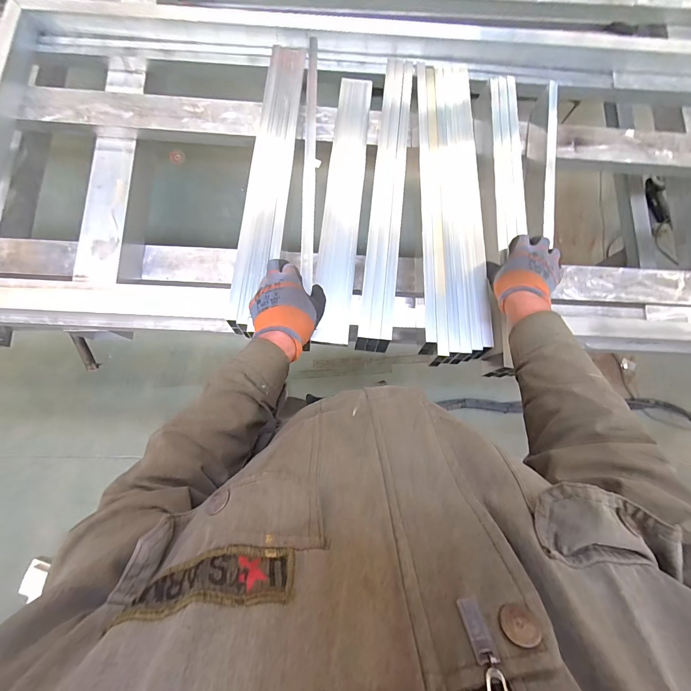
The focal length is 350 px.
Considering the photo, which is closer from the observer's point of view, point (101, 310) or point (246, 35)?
point (101, 310)

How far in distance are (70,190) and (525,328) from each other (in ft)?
6.811

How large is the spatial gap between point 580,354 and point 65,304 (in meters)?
0.954

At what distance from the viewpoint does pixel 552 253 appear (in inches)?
23.89

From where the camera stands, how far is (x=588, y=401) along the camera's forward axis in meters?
0.406

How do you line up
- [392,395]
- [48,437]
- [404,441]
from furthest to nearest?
[48,437]
[392,395]
[404,441]

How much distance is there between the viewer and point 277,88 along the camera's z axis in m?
0.799

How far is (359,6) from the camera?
4.032 feet

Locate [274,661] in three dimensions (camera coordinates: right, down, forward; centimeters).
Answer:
(-3.2, 14.4, 15.9)

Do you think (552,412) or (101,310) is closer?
(552,412)

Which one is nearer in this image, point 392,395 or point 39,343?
point 392,395

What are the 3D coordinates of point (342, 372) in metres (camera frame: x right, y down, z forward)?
(-0.012, 0.117, 1.493)

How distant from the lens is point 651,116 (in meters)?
1.316

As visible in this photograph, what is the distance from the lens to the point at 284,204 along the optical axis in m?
0.703

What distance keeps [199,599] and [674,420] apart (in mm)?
1968

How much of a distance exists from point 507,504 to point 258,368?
32.0 centimetres

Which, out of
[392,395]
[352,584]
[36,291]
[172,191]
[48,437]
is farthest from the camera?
[172,191]

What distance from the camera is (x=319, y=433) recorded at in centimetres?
33.0

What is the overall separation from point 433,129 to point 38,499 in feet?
5.733

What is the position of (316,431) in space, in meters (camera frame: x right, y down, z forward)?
(-0.028, 0.082, 0.333)

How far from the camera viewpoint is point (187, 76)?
140.5 centimetres

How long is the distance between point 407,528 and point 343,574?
56 mm

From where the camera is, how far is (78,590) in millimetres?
202
